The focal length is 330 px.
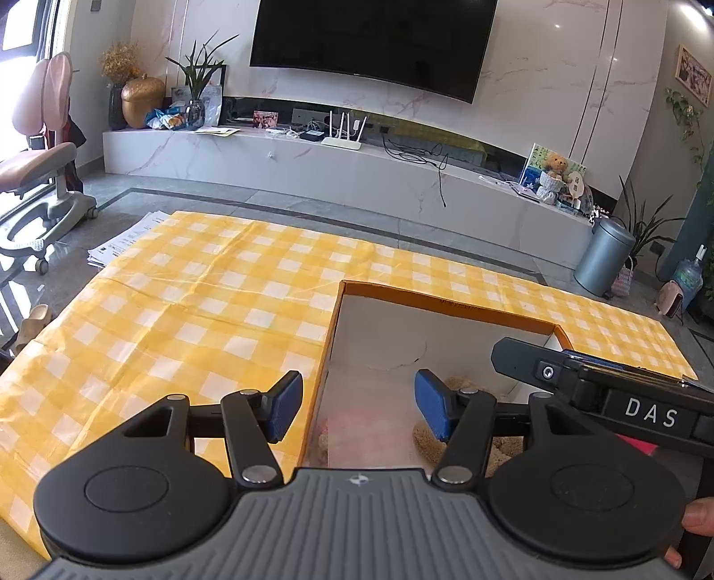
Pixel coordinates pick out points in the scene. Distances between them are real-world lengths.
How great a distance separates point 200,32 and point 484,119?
1658 millimetres

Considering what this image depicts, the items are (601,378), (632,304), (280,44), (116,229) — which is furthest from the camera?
(632,304)

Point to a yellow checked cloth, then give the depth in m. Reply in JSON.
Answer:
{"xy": [188, 312], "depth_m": 0.346}

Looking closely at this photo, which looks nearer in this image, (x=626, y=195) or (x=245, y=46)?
(x=245, y=46)

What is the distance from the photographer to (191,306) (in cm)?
35.5

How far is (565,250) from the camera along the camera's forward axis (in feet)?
5.17

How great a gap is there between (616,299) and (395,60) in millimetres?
1728

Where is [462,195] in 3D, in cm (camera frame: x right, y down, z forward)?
(50.1, -49.7, 150.5)

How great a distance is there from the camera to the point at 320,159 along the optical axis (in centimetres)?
149.1

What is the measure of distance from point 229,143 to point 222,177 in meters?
0.20

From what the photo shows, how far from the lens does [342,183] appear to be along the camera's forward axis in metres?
1.55

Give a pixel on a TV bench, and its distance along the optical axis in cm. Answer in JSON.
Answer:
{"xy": [357, 165], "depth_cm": 149.1}

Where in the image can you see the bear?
[460,386]

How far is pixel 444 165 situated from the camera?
155.1 cm

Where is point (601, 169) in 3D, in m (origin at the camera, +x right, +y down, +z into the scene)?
(1.440, -0.763, 1.482)

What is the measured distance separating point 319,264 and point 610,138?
1.97 meters

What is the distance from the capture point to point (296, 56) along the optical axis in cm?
131.3

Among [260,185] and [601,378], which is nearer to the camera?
[601,378]

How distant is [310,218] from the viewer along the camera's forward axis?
1449mm

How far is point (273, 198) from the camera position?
1.57 m
